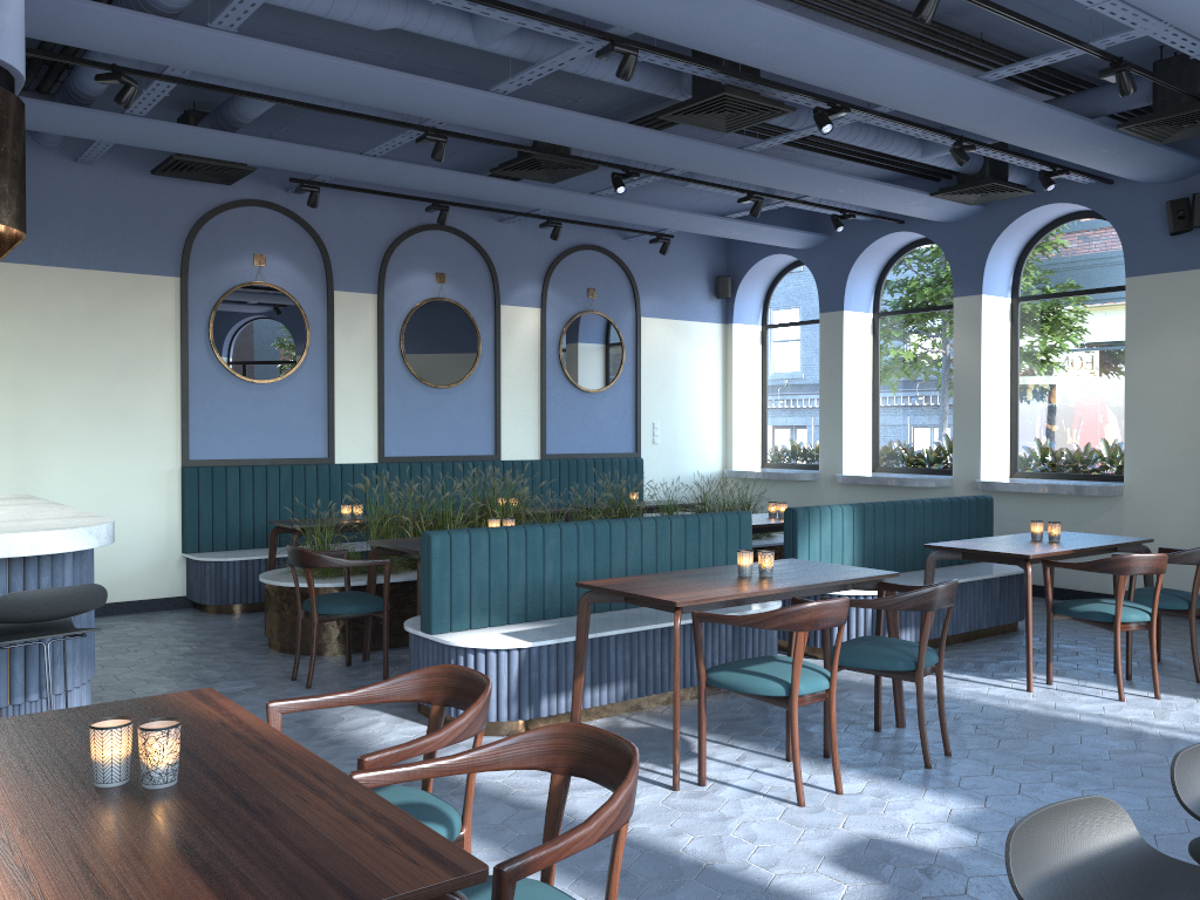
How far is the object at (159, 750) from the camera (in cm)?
202.2
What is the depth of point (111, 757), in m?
1.992
